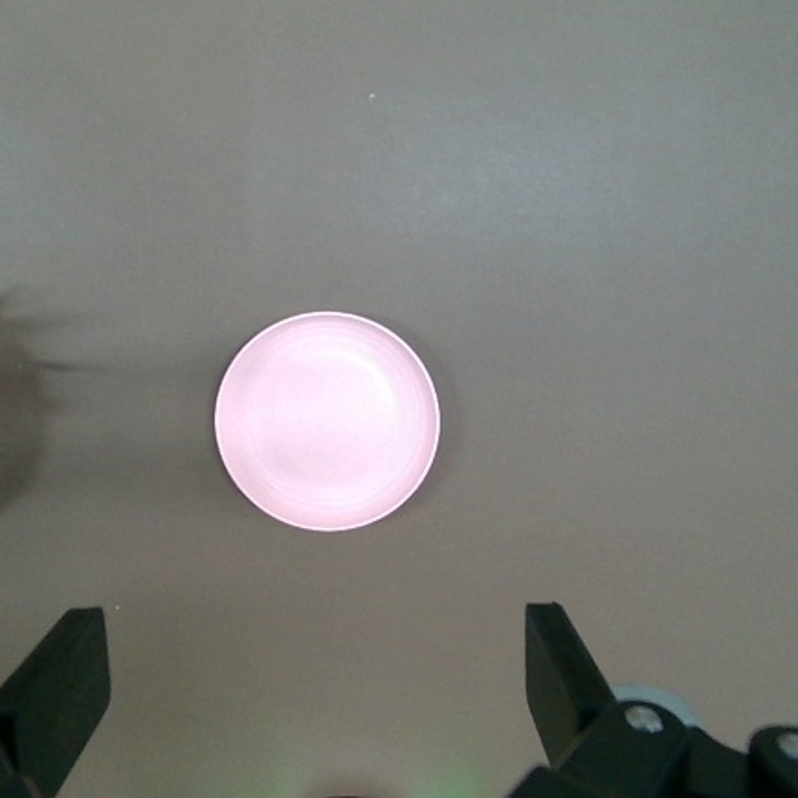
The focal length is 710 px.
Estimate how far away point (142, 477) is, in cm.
65.8
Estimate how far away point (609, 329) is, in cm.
63.3
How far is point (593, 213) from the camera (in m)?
0.619
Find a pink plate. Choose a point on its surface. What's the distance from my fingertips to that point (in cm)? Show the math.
Where the fingertips would meet: at (317, 619), depth ≈ 16.4 cm
Pink plate: at (329, 413), depth ≈ 63.8 cm
Ahead = object depth - fingertip depth = 63.8 - 16.4 = 47.4 cm
Right of the fingertips ≈ -2.0 cm
Down from the fingertips ≈ -1.2 cm
Straight-line distance = sqrt(ahead^2 + right^2 + down^2) = sqrt(47.4^2 + (-2.0)^2 + (-1.2)^2) = 47.5 cm
